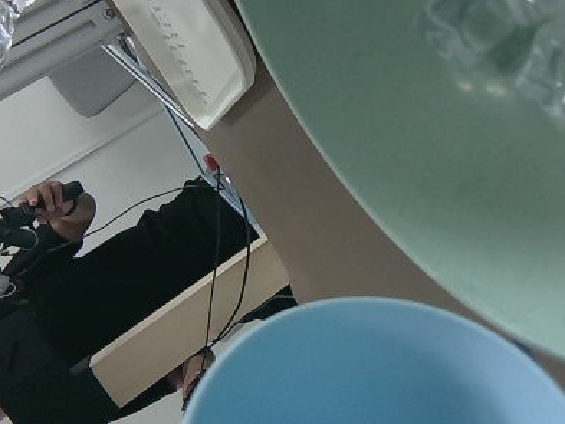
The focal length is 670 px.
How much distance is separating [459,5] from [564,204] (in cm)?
6.1

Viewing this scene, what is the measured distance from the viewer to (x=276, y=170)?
48.6 cm

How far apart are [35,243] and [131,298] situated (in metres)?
0.40

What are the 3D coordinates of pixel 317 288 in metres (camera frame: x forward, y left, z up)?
(0.615, -0.032, -0.070)

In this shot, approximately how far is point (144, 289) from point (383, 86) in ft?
4.94

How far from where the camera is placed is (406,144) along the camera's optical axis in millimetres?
183

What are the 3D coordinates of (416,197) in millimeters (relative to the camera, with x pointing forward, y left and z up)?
(178, -36, 4)

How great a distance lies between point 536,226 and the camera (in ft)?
0.53

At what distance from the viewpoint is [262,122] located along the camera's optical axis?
44.4cm

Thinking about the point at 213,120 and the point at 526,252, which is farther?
the point at 213,120

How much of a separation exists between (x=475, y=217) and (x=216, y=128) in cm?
42.8

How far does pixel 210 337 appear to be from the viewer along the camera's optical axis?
49.87 inches

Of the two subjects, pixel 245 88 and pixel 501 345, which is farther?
pixel 245 88

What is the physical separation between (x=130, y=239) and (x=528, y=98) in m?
1.61

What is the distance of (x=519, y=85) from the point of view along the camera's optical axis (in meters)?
0.18

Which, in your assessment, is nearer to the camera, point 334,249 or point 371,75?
point 371,75

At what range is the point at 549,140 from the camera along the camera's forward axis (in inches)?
6.66

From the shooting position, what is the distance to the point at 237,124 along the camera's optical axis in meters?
0.50

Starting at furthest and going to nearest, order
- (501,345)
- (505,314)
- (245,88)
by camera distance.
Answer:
(245,88), (501,345), (505,314)

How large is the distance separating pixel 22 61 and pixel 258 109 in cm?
29.5

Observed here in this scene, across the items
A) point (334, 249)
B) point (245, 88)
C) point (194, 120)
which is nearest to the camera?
point (245, 88)

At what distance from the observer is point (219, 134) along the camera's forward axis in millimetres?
584

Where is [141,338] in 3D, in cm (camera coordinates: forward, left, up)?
(124.4, 25.5, -22.9)
